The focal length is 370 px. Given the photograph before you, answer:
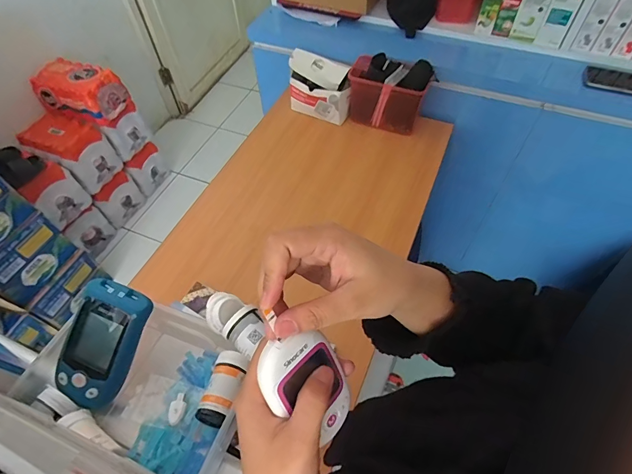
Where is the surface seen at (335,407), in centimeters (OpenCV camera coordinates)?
(1.4, 12.1, 26.6)

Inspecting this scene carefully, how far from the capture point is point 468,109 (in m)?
0.976

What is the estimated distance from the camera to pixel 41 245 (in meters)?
1.292

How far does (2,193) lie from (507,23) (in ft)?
4.917

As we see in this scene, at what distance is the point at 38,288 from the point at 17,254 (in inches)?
5.60

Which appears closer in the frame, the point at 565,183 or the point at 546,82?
the point at 546,82

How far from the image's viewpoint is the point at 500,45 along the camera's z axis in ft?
3.135

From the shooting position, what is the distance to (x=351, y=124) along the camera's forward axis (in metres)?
1.010

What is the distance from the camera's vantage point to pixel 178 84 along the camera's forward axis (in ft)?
7.052

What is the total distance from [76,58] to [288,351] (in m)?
2.088

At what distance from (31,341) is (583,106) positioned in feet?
5.905

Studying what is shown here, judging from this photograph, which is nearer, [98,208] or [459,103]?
[459,103]

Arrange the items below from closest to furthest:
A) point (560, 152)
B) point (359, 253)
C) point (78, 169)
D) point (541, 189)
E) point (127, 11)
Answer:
point (359, 253)
point (560, 152)
point (541, 189)
point (78, 169)
point (127, 11)

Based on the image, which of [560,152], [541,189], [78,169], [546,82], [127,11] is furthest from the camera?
[127,11]

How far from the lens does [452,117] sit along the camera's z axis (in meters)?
1.010

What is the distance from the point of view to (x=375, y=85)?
892mm

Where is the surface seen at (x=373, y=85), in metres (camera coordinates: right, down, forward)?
(0.138, -0.363, 0.892)

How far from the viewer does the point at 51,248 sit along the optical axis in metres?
1.321

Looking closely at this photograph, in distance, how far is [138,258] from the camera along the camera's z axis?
5.412ft

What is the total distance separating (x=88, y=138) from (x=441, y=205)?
1.408 m

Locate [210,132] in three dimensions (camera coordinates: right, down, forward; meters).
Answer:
(-0.644, -0.641, 2.290)

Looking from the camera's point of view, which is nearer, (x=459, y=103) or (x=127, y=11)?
(x=459, y=103)

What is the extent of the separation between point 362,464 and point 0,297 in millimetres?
1384
